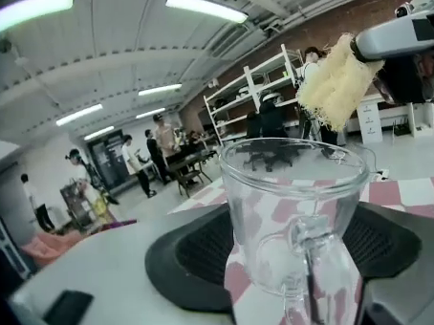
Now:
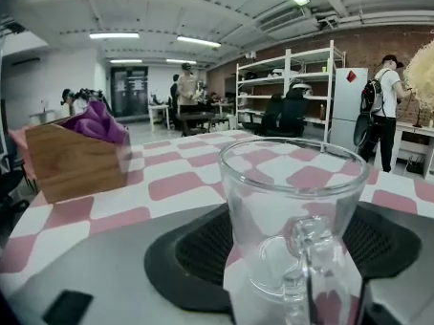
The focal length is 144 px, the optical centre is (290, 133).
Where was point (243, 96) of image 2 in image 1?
[220, 124]
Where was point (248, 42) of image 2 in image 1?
[206, 72]
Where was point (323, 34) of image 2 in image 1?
[273, 40]
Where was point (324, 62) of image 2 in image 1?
[283, 66]
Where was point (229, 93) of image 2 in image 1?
[207, 125]
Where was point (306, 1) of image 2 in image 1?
[245, 17]
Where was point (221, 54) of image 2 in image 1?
[185, 92]
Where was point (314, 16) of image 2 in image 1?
[258, 27]
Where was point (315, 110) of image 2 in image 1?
[292, 113]
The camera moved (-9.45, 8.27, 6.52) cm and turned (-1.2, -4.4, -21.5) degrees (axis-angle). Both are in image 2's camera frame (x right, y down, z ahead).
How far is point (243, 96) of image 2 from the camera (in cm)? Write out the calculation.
Same point in image 1: (220, 124)
Lens distortion: small
With the camera's turn undone = (220, 124) rotated by (1.2, 4.4, 21.5) degrees = (241, 99)
Shift in y = 99 - 96 = 3 px, too small to triangulate
Depth: about 393.1 cm
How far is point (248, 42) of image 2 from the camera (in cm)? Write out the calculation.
Same point in image 1: (206, 72)
Lens distortion: too large to triangulate
Depth: about 420.6 cm
